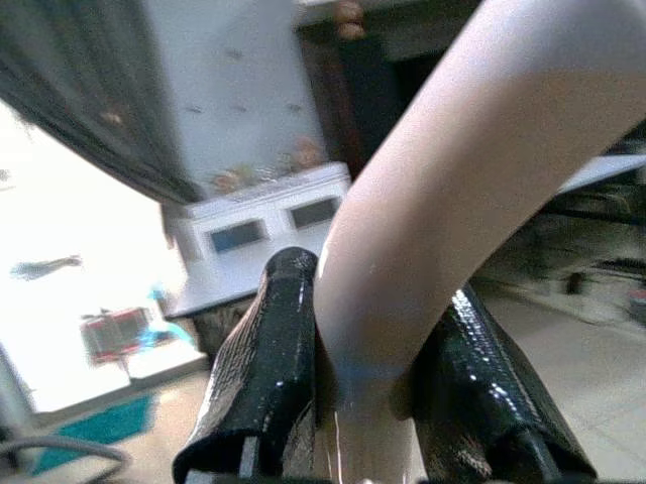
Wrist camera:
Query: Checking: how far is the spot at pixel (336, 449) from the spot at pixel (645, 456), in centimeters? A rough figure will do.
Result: Approximately 119cm.
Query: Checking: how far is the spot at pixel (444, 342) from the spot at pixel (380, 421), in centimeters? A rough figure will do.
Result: Approximately 2cm.
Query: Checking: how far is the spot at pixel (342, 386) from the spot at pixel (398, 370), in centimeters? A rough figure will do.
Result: Approximately 1cm.
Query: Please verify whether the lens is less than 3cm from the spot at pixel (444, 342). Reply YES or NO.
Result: NO
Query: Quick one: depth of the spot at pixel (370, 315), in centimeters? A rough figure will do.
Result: Roughly 6cm from the viewpoint.
